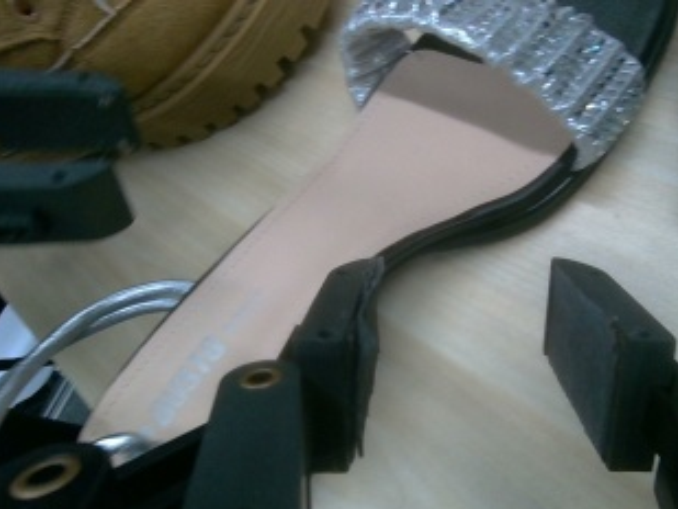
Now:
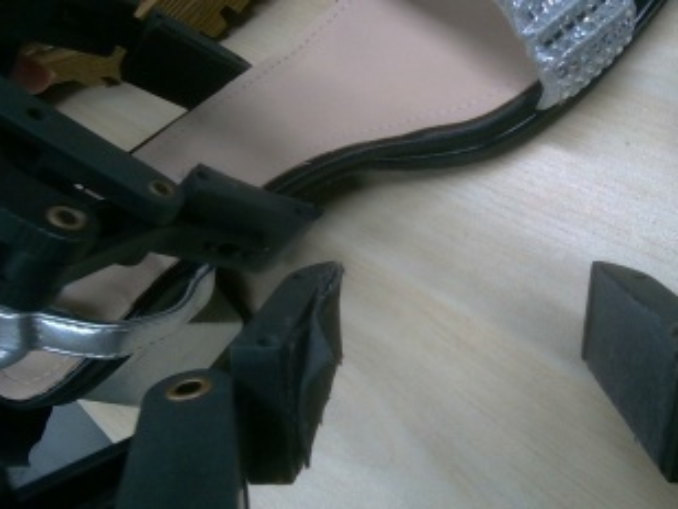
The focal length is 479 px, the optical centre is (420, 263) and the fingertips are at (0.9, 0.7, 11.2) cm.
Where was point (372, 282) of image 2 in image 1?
[409, 352]
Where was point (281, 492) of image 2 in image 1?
out of view
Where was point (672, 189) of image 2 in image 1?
[658, 260]
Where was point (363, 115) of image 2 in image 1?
[420, 201]
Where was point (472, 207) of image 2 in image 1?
[499, 281]
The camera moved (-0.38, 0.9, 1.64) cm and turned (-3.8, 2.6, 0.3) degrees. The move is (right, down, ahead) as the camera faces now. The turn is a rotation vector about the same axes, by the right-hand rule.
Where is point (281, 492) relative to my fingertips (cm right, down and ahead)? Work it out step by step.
In image 1: out of view, so can't triangulate
Depth: about 14.7 cm
Right of the camera = (x - centre x) * depth / focal length = (281 - 420) * 14.7 / 479 = -4.3 cm
Down from the camera = (y - centre y) * depth / focal length = (492 - 263) * 14.7 / 479 = 7.0 cm
Offset = (right, down, depth) - fingertips = (-4.3, 7.0, 14.7) - (0.9, 0.7, 11.2) = (-5.2, 6.3, 3.5) cm
Between the fingers? no
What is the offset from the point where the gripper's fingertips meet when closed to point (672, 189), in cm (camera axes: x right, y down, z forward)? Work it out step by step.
In image 1: (658, 260)
Lens distortion: small
With the camera's turn undone = (658, 260) rotated by (3.8, -2.6, -0.3) degrees = (632, 227)
Disparity in x = 632 - 672 = -40 px
Pixels from centre = 632 - 420 = 212 px
Depth = (focal length * move right - pixels from centre * move ahead) / disparity = (479 * (-0.38) - 212 * 1.64) / (-40) = (-182.02 - 347.68) / (-40) = -529.7 / (-40) = 13.2 cm
Right of the camera = (x - centre x) * depth / focal length = (672 - 420) * 13.2 / 479 = 6.9 cm
Down from the camera = (y - centre y) * depth / focal length = (189 - 263) * 13.2 / 479 = -2.0 cm
Offset = (right, down, depth) - fingertips = (6.9, -2.0, 13.2) - (0.9, 0.7, 11.2) = (6.0, -2.7, 2.0) cm
Between the fingers? no
